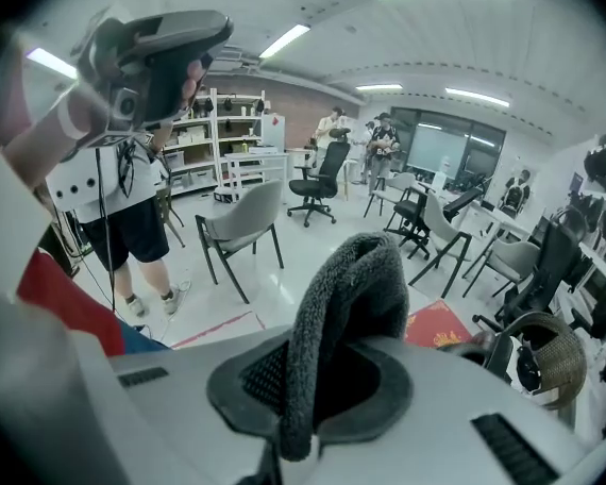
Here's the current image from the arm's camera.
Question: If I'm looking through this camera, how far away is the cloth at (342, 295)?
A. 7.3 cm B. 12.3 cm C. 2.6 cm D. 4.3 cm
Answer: A.

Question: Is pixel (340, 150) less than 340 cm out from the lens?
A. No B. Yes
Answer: B.

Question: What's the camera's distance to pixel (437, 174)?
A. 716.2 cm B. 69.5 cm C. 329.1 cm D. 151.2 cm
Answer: C.

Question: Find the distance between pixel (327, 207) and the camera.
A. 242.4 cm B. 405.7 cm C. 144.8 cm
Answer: A.

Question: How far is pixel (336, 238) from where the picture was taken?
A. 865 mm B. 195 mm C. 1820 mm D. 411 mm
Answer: C.

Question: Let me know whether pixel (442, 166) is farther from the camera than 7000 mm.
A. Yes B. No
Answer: B.

